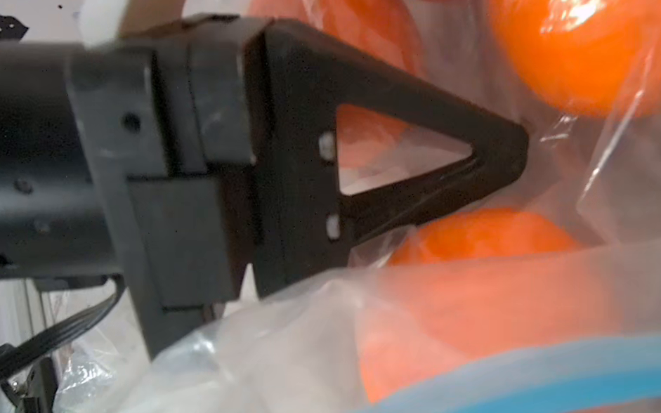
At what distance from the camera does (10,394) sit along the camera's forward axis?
1.551ft

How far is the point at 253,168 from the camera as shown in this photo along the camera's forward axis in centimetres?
11.9

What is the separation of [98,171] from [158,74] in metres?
0.020

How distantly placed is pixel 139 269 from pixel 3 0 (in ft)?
1.743

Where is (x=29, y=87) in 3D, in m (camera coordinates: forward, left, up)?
(0.116, 0.059, 0.021)

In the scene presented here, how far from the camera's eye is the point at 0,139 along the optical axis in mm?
116

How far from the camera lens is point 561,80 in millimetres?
116

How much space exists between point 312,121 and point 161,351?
58mm

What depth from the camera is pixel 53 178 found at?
0.116m

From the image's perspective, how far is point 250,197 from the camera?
11.6 cm

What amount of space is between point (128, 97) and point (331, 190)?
1.86 inches

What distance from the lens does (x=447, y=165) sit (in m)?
0.139

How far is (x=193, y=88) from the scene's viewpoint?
0.093m

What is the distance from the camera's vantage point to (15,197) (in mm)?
118

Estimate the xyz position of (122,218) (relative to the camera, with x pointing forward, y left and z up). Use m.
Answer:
(0.100, 0.038, -0.003)

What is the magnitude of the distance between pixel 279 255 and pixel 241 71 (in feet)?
0.155

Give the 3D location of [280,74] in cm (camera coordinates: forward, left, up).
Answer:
(11.3, 0.9, 2.6)

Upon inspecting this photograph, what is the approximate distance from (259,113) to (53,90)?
4.4 centimetres
